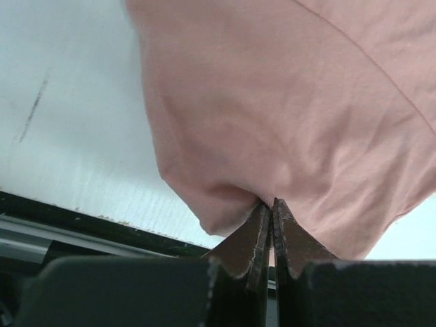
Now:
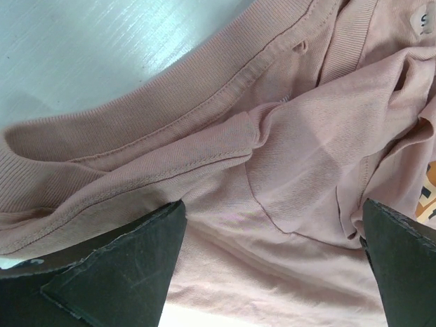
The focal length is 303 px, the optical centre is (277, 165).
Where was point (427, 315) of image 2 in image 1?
on the gripper
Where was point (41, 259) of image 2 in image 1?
on the gripper
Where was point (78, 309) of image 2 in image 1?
on the gripper
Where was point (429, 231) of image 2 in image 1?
on the gripper
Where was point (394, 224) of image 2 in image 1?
on the gripper
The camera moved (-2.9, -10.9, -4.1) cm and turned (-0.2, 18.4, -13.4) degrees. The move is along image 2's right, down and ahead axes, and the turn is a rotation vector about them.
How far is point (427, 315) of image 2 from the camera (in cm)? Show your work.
Match in image 1: it moves with the camera, so can't triangulate
Depth ≈ 8.4 cm
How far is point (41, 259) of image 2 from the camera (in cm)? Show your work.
Match in image 1: it moves with the camera, so can't triangulate
Depth ≈ 7.4 cm
